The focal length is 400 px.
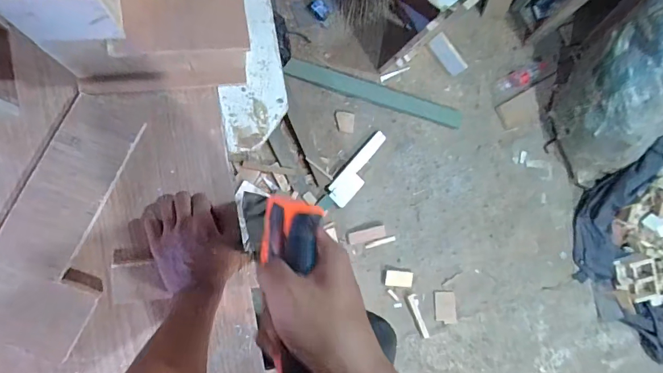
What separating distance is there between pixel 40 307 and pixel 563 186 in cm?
158.1

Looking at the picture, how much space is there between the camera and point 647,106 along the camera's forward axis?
1175mm

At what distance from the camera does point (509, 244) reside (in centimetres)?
140.4

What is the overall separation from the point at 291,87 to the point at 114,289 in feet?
3.072

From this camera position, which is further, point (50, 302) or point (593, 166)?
point (593, 166)

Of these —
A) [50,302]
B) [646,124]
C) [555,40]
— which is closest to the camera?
[50,302]

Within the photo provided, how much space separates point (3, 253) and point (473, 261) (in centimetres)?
129.6

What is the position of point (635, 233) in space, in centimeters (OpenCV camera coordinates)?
(113.3, 17.5, 147.4)

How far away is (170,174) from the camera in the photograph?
19.60 inches

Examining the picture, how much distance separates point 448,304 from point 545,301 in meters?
0.387

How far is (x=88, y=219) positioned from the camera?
18.02 inches

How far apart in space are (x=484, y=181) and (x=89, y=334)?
4.112 feet

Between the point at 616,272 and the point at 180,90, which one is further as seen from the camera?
the point at 616,272

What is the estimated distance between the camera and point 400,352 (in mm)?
1310

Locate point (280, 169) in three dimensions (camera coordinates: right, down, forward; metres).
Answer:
(-0.161, -0.055, 1.250)

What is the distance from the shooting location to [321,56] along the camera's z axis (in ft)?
4.237

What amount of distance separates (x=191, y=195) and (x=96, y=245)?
5.06 inches

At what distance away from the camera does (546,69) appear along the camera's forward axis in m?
1.395

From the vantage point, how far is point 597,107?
4.125ft

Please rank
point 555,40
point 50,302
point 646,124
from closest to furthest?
1. point 50,302
2. point 646,124
3. point 555,40

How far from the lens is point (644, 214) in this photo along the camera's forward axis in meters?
1.442

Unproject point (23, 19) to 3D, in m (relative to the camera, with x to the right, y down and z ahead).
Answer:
(-0.255, -0.138, 0.327)

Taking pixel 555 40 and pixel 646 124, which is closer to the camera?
pixel 646 124
